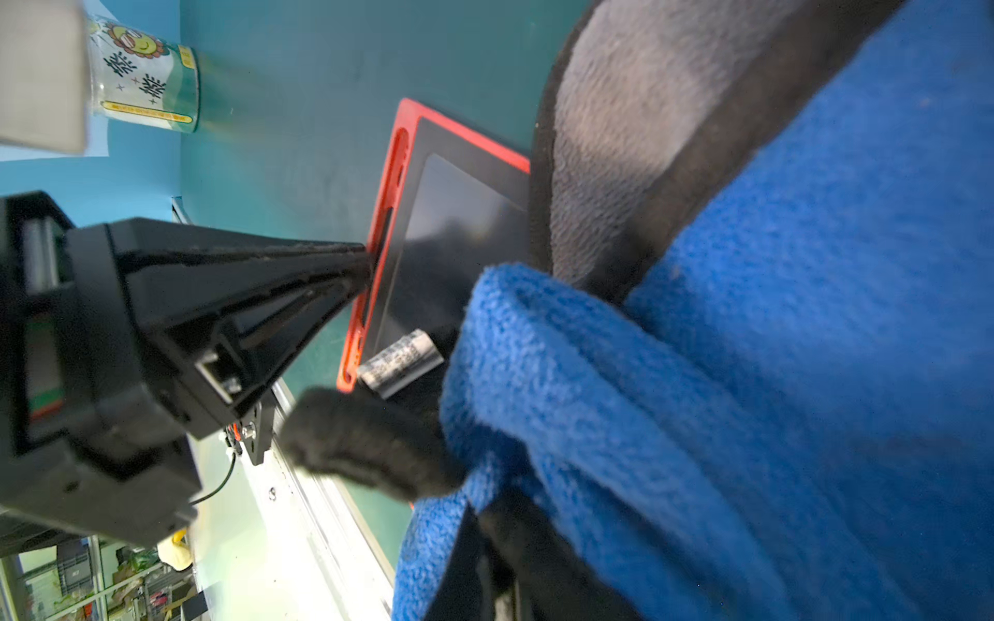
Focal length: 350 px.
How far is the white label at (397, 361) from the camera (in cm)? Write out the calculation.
Actual size ≈ 1.4 cm
Endpoints: (388, 347), (410, 382)
Size in the image = √((410 − 388)² + (382 − 347)²) = 41 px
Distance from the camera = focal length × actual size ÷ size in the image = 350 × 1.4 ÷ 41 = 12.0 cm
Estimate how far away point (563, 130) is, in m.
0.088
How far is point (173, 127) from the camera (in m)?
0.359
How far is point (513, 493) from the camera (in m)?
0.073
